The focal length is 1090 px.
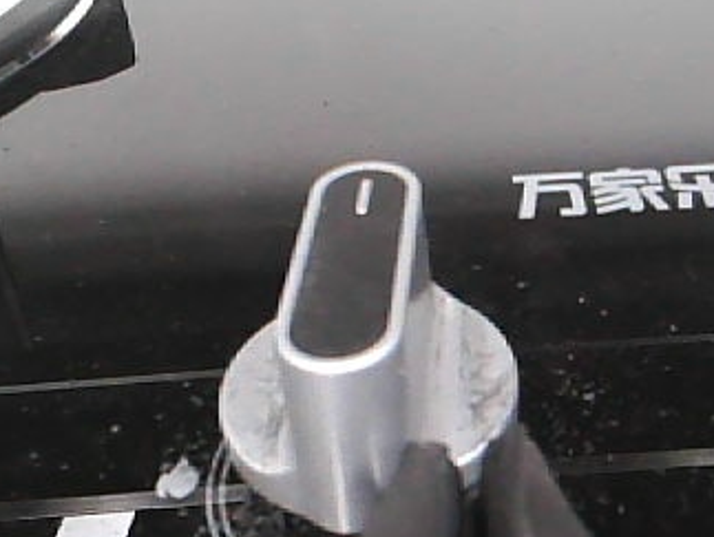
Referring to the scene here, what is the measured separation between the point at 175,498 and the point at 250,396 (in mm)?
22

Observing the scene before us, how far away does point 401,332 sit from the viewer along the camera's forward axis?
0.433 feet

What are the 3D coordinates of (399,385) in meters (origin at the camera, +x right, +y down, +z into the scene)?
(0.005, 0.014, 0.133)

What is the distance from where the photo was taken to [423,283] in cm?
15.0

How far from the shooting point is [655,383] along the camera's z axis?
17.0 centimetres

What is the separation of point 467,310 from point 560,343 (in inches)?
1.10

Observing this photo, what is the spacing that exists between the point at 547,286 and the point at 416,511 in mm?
108

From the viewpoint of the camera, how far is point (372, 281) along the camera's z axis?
0.14 meters

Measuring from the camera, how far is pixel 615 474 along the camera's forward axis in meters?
0.16

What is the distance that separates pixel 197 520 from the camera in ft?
0.53

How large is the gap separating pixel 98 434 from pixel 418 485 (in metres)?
0.09

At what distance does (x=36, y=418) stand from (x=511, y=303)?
0.08 m

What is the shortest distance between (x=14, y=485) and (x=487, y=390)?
0.242 feet

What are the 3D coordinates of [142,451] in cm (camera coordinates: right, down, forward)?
(-3.2, 2.8, 17.4)

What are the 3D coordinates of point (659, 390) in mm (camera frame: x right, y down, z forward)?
(48, 19, 169)

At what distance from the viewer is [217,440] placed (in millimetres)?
173

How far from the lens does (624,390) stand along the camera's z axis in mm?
170

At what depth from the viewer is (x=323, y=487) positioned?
14.0cm
